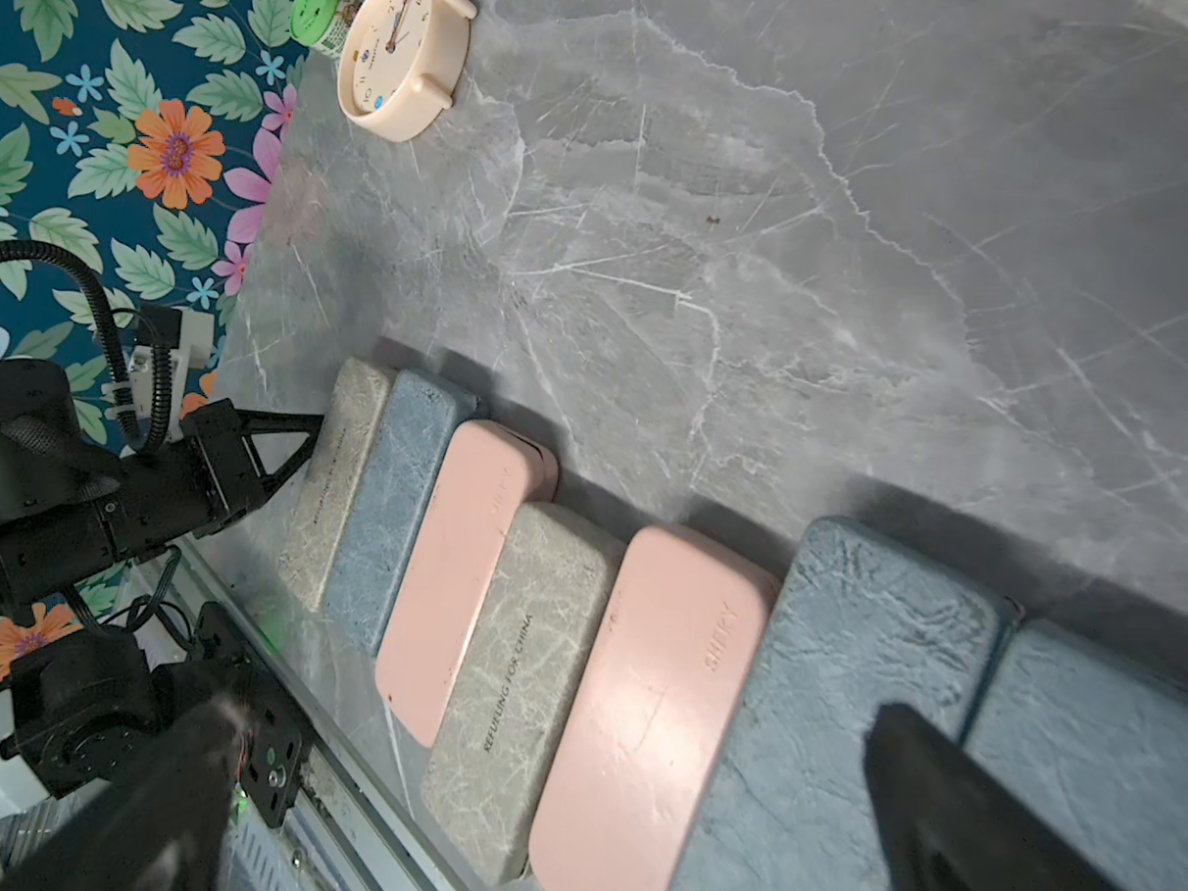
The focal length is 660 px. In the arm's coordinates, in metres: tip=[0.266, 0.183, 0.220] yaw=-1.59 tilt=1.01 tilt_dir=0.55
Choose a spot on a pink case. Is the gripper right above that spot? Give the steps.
Pink case: at (689, 608)
Spot straight below the gripper: (873, 672)
Error right in the image ~ -0.067 m
Error up in the image ~ 0.020 m
Image right, in the arm's axes = (cos(yaw), sin(yaw)) = (cos(-1.59), sin(-1.59)) = (-0.019, -1.000)
Image up, in the arm's axes = (-sin(yaw), cos(yaw)) = (1.000, -0.019)
Move = error right * image right + error up * image up = -0.067 * (-0.019, -1.000) + 0.020 * (1.000, -0.019) = (0.021, 0.067) m
Goal = tip + move = (0.266, 0.183) + (0.021, 0.067) = (0.287, 0.250) m
Length of the move = sqrt(0.021**2 + 0.067**2) = 0.070 m
Lined up (within 0.02 m)? 0.070 >= 0.02, so no
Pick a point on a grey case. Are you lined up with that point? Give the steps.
Grey case: at (525, 657)
Spot straight below the gripper: (873, 672)
Error right in the image ~ -0.155 m
Error up in the image ~ -0.002 m
Image right, in the arm's axes = (cos(yaw), sin(yaw)) = (cos(-1.59), sin(-1.59)) = (-0.019, -1.000)
Image up, in the arm's axes = (-sin(yaw), cos(yaw)) = (1.000, -0.019)
Move = error right * image right + error up * image up = -0.155 * (-0.019, -1.000) + (-0.002) * (1.000, -0.019) = (0.001, 0.155) m
Goal = tip + move = (0.266, 0.183) + (0.001, 0.155) = (0.267, 0.338) m
Length of the move = sqrt(0.001**2 + 0.155**2) = 0.155 m
Lined up (within 0.02 m)? 0.155 >= 0.02, so no
